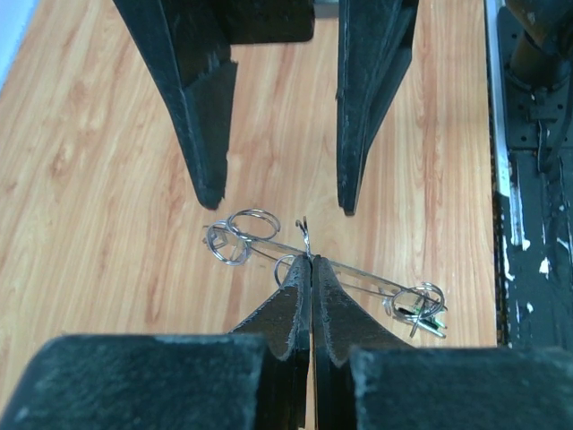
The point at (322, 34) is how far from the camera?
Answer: 52.0 cm
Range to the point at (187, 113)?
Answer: 13.4 cm
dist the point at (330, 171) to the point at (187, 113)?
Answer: 32.7 cm
